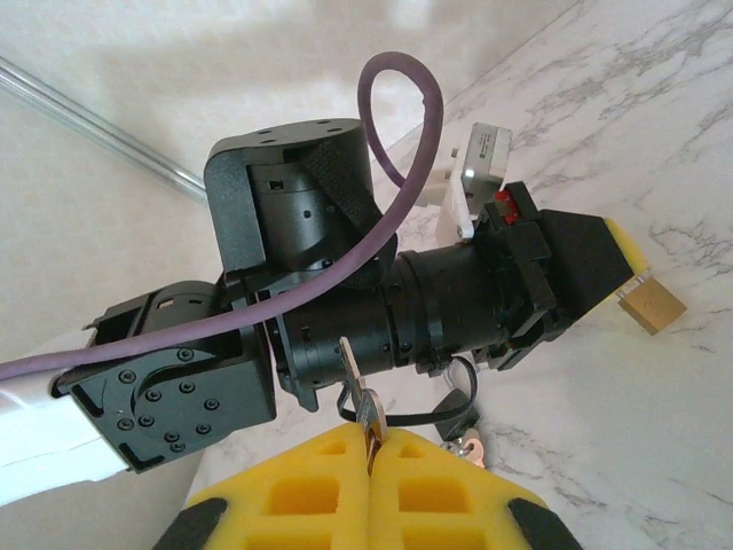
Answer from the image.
Input: What's the extra depth of the small black padlock at <457, 427> beyond the key at <364, 403> (centimeters)?
Output: 22.2 centimeters
Input: pixel <299, 233> further than 7.9 centimeters from cam
Yes or no?
Output: yes
Input: Work out how far the brass padlock at <655, 305> is from the camera's viewpoint. Answer in centimeters.
Output: 24.1 centimeters
Input: Is pixel <95, 30> nearer the camera than pixel <683, 324>, or is it the reverse?
Output: pixel <683, 324>
Input: From the camera, how far is pixel <217, 352> (centimeters)?
Output: 17.5 centimeters
Input: Depth order question: does pixel <49, 301> come after pixel <399, 283> going away from the camera? Yes or no?
Output: yes
Input: Not the pixel distance, the real one: how far is the brass padlock at <655, 305> from the key at <364, 403> (centimeters)?
Output: 21.4 centimeters
Input: Estimate the distance from the camera to pixel <482, 319>. Answer in centimeters.
Output: 20.9 centimeters
